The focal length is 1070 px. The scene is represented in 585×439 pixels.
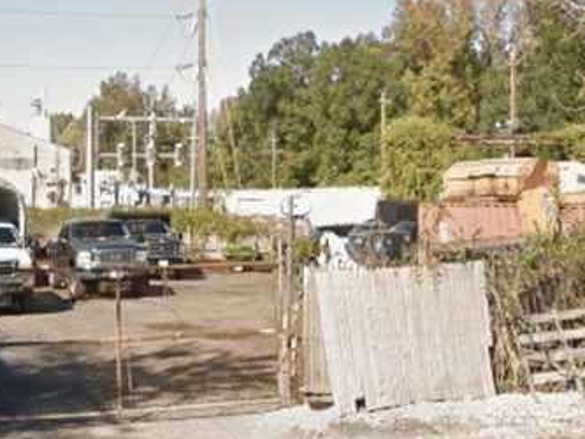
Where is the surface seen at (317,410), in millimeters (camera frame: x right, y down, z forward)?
(248, 1958, 11013)

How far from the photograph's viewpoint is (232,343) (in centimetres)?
1713

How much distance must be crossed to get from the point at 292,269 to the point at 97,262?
14563mm

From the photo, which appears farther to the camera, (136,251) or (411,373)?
(136,251)

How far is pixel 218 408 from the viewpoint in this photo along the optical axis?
11.2 m

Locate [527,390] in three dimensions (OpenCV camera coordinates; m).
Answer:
(2.51, 1.84, 11.75)

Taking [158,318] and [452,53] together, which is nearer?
[158,318]

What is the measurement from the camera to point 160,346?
55.0 ft

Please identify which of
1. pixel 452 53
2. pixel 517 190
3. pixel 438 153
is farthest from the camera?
pixel 452 53

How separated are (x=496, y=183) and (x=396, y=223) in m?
3.15

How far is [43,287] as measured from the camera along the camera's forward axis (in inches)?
1151

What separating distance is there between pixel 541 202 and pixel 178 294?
10.5 metres

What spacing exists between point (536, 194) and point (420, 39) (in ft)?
160

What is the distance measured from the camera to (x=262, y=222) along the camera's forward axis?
121ft

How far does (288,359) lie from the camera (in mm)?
11270

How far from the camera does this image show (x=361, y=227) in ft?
102

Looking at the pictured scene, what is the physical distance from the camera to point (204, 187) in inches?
1568

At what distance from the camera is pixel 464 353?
37.9 feet

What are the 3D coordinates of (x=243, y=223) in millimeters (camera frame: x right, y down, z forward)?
(-1694, 152, 36610)

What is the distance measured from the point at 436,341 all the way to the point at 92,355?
6.21 meters

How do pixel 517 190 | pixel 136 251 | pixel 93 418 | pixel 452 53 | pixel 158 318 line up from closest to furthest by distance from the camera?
pixel 93 418, pixel 158 318, pixel 136 251, pixel 517 190, pixel 452 53

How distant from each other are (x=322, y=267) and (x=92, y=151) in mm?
43209

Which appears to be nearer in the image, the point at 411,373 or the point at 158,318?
the point at 411,373
